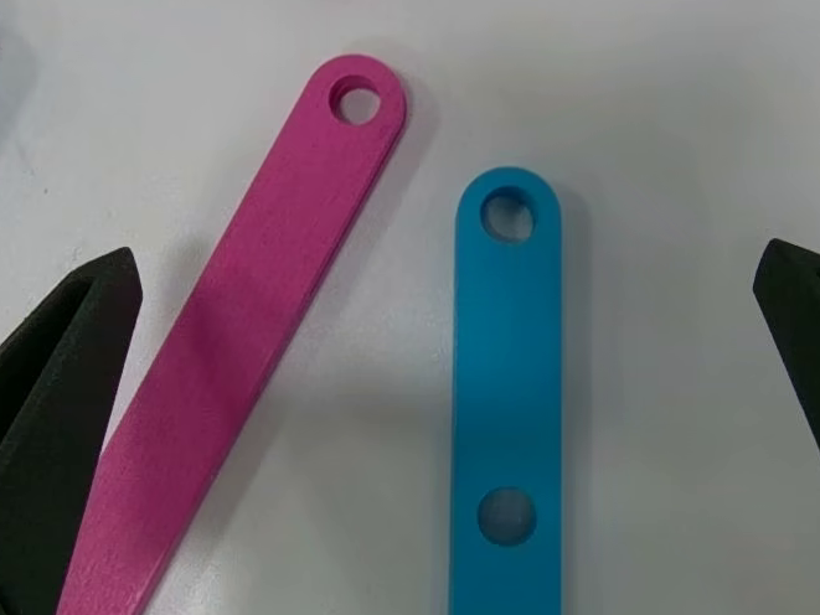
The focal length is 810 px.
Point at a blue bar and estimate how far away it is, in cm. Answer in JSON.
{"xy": [508, 445], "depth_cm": 13.4}
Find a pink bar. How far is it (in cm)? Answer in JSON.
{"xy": [243, 346], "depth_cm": 13.9}
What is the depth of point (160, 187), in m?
0.148
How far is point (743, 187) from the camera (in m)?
0.145
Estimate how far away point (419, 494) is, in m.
0.140
